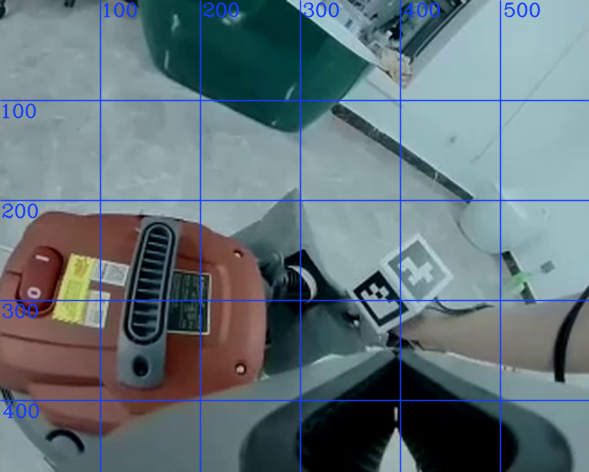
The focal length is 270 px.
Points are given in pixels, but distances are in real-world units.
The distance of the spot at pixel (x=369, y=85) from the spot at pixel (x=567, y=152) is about 1.83m.
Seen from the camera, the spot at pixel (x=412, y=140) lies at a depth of 1.88m.
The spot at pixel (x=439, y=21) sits 1.36m from the camera.
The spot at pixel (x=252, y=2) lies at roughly 0.82m from the camera.
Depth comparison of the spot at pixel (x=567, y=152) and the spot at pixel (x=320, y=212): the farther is the spot at pixel (x=567, y=152).
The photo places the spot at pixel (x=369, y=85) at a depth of 1.63m.
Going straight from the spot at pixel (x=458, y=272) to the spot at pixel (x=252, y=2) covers 1.66m.
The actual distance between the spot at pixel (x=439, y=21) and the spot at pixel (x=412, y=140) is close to 0.91m.
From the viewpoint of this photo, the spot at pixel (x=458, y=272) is 1.41m away.
